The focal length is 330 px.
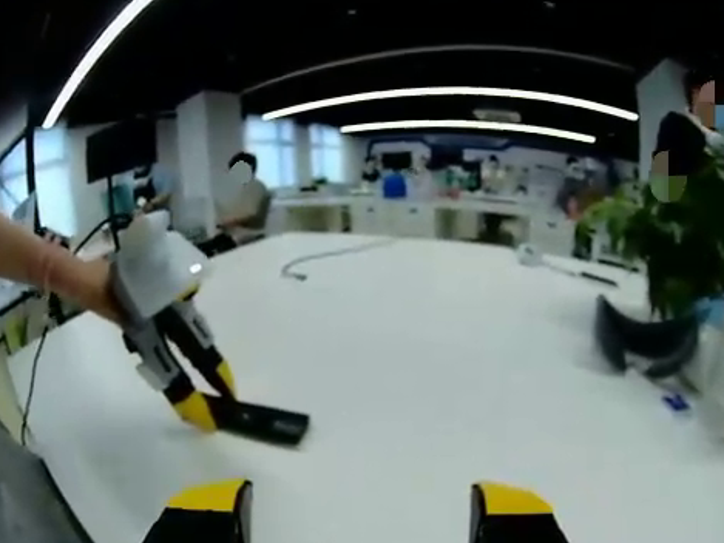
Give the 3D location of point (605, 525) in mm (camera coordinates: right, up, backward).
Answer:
(191, -180, -138)

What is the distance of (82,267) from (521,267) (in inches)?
34.70

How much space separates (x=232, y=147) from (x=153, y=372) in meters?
3.86

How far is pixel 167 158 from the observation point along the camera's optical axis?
327.0 centimetres

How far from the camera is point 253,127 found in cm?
429.4

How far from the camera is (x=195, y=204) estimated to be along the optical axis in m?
3.06

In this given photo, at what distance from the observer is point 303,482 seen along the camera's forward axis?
21.7 cm

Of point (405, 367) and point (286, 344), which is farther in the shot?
point (286, 344)

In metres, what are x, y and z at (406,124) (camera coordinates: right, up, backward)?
(0.696, 2.355, -4.789)

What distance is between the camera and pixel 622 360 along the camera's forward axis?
1.068 feet

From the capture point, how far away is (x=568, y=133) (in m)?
3.86

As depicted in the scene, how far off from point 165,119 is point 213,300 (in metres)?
3.79

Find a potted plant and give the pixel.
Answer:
(687, 252)

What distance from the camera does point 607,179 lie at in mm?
3298

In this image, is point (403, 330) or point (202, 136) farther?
point (202, 136)

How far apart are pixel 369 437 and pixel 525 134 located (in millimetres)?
5113

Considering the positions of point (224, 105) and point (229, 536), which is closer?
point (229, 536)

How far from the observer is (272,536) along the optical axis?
0.546 feet
